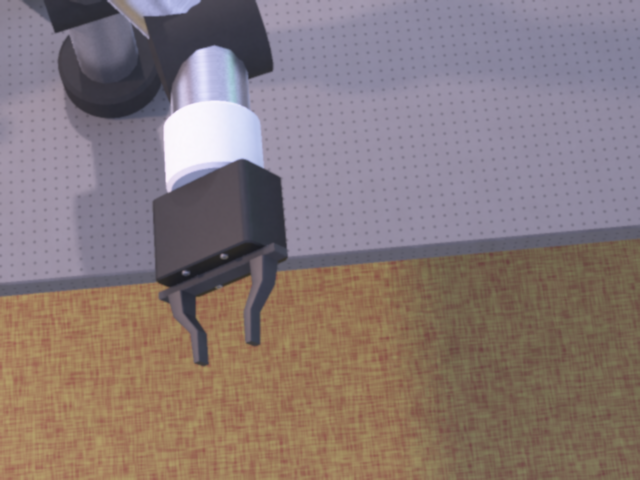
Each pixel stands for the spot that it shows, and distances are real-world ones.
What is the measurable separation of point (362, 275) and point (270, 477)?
0.33 metres

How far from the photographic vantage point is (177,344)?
7.053 ft

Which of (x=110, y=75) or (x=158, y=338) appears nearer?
(x=110, y=75)

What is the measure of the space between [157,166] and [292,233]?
140 mm

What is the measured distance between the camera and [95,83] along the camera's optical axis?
134.9 cm

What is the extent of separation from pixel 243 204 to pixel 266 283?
0.05 meters

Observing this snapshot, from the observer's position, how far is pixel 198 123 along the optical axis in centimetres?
100.5

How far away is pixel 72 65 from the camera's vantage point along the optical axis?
135.6 centimetres

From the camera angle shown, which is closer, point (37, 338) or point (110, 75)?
point (110, 75)

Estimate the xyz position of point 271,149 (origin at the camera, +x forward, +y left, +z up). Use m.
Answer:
(1.359, 0.044, 0.083)

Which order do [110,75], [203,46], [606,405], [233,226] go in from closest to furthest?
[233,226] < [203,46] < [110,75] < [606,405]

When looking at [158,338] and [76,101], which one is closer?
[76,101]

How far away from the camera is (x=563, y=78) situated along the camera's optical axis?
1383 mm

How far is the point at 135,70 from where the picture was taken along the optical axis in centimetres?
135.3

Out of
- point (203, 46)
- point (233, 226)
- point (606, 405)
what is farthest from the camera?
point (606, 405)

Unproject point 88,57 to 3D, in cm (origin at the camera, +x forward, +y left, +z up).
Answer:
(131.0, 20.4, 16.1)

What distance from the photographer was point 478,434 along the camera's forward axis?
2.09 metres

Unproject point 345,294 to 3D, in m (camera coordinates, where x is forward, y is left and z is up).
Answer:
(2.176, -0.037, -0.080)

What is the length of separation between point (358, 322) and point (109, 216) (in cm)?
87.1

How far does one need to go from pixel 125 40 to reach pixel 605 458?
1069mm

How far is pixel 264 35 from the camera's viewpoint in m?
1.04

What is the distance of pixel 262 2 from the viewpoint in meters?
1.42

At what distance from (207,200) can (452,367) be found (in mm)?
1189
